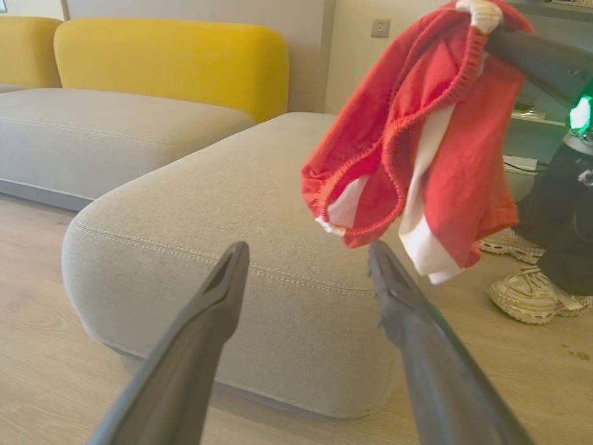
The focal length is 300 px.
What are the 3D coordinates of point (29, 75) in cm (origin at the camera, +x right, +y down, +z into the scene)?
(-128.4, -71.0, 146.2)

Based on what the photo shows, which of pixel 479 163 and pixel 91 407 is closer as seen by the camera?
pixel 479 163

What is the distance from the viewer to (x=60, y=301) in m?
0.774

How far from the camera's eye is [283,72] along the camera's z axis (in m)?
1.284

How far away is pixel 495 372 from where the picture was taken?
64.7 centimetres

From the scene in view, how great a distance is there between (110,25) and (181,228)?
4.602 ft

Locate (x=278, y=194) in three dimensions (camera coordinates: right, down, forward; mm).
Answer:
(-32, -47, 523)

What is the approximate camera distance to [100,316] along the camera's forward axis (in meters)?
0.512

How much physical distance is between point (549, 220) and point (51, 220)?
1635 millimetres

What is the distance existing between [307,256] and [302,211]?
0.316ft

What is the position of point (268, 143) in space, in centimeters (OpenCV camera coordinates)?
(-7.5, -20.8, 79.6)

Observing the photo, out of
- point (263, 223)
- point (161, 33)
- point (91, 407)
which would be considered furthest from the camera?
point (161, 33)

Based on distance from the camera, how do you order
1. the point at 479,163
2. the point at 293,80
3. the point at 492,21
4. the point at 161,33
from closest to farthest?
the point at 492,21
the point at 479,163
the point at 161,33
the point at 293,80

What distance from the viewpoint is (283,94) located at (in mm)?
1324

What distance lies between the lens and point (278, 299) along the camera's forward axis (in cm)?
39.6

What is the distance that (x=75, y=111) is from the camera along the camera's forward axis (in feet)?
3.381

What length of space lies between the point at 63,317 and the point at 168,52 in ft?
3.521

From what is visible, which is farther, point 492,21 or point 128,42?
point 128,42

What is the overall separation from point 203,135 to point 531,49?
3.029 feet

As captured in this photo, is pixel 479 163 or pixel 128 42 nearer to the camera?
pixel 479 163

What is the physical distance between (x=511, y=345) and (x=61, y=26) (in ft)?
7.093

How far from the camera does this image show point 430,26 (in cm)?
16.9

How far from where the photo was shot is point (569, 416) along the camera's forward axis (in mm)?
570
